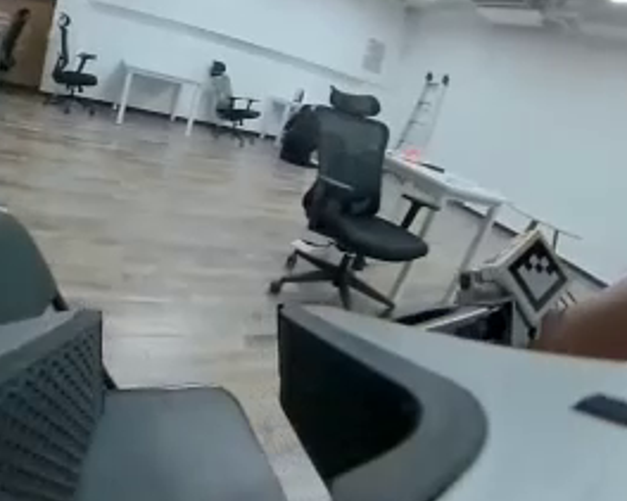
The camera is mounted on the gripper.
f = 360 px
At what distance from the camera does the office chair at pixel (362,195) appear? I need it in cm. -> Roughly 215.0 cm
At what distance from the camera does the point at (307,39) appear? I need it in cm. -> Roughly 524.6 cm
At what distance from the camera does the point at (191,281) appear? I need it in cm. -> Roughly 174.3 cm
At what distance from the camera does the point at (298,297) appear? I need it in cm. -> Roughly 200.7 cm
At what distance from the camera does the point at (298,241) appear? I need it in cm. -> Roughly 267.8 cm
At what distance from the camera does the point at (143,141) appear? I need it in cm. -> Roughly 343.0 cm
